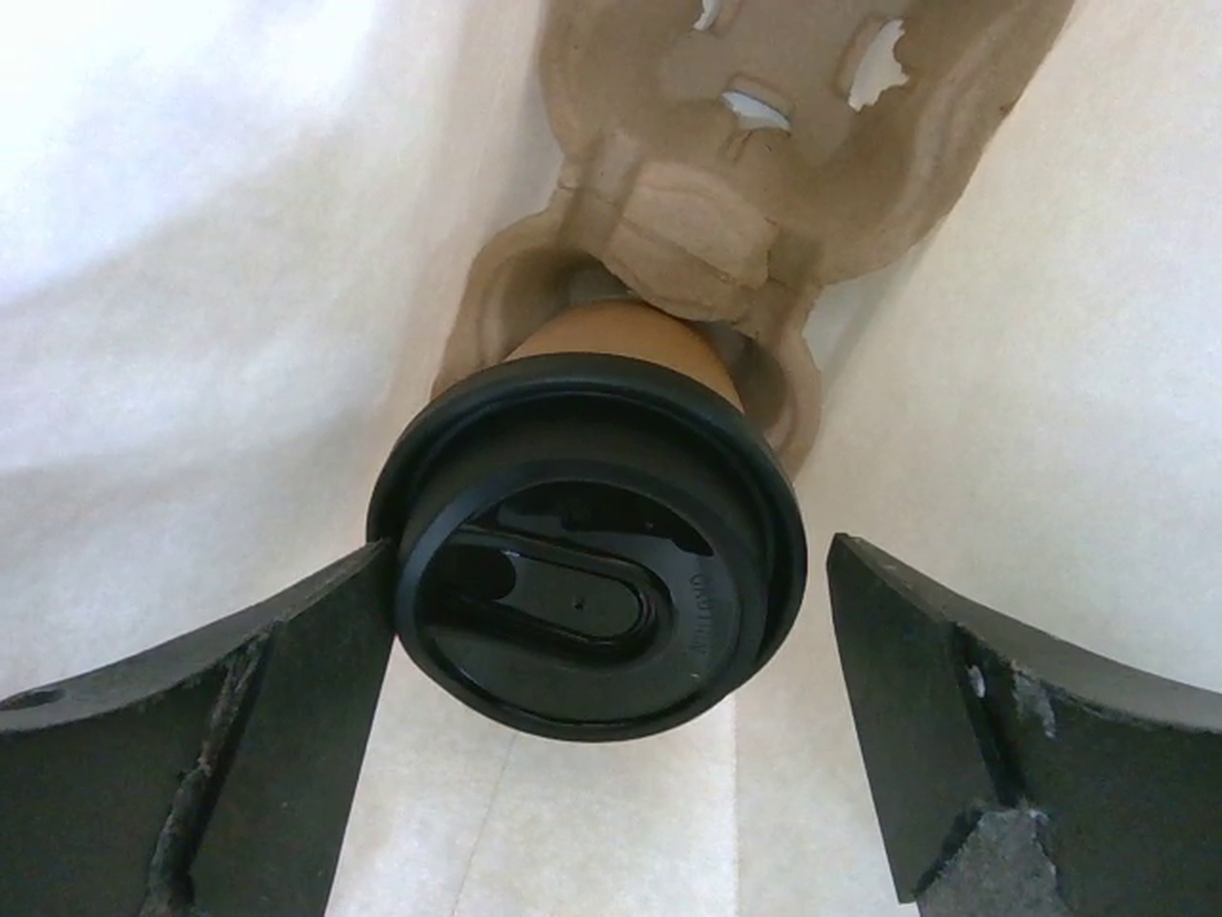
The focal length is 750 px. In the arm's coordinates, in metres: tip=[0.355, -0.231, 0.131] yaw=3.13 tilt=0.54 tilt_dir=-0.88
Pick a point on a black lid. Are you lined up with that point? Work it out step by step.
Black lid: pixel (573, 602)
Where the gripper would land: (613, 554)
Offset right in the picture: about -0.003 m
Offset up in the picture: about -0.002 m
Picture right, in the arm's axes = (cos(yaw), sin(yaw)) = (cos(3.13), sin(3.13)) = (-1.000, 0.012)
Picture up, in the arm's axes = (-sin(yaw), cos(yaw)) = (-0.012, -1.000)
Move = offset right * picture right + offset up * picture up = -0.003 * (-1.000, 0.012) + (-0.002) * (-0.012, -1.000) = (0.003, 0.002) m
New position = tip + move = (0.355, -0.231) + (0.003, 0.002) = (0.358, -0.229) m
Distance to move = sqrt(0.003^2 + 0.002^2) = 0.004 m
Lined up (within 0.02 m)? 0.004 < 0.02, so yes
